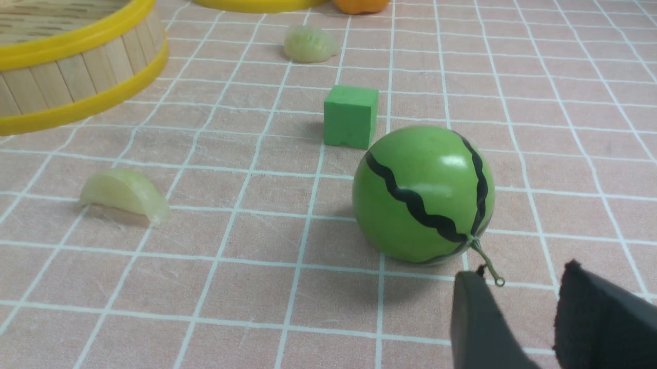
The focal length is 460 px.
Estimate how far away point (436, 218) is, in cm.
23.0
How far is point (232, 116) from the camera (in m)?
0.391
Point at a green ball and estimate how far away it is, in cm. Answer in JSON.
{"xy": [423, 193], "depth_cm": 22.8}
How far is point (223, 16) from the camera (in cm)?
53.6
